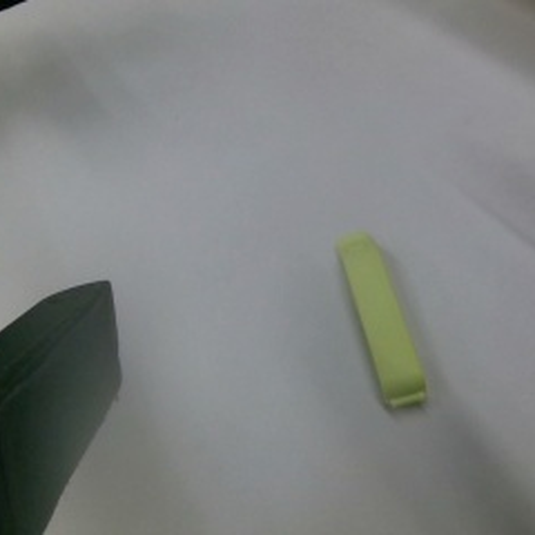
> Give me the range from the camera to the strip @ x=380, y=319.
15.6 centimetres
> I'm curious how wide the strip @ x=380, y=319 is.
1.5 centimetres
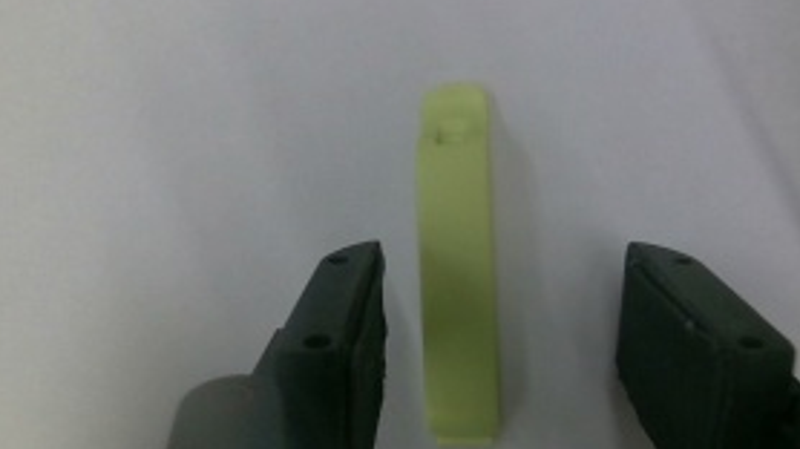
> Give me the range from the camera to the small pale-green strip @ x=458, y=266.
11.1 centimetres
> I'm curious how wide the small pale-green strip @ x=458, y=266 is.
1.3 centimetres
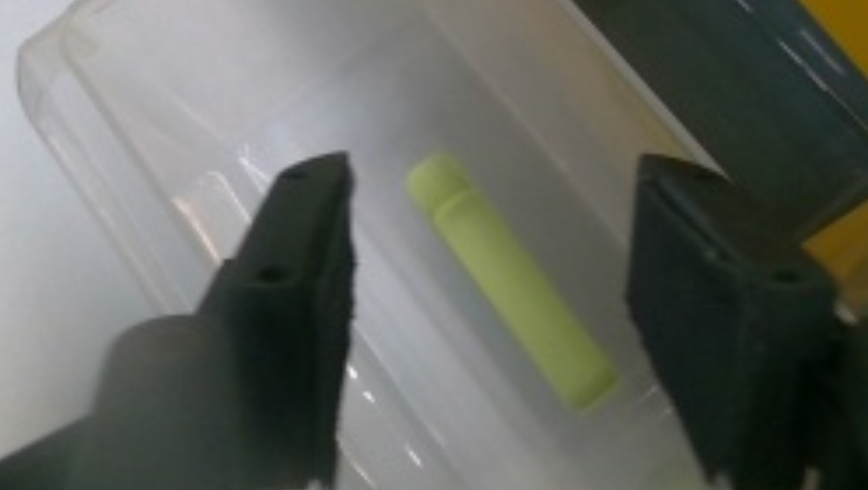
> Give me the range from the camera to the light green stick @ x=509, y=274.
17.3 centimetres
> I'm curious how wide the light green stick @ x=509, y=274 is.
1.3 centimetres
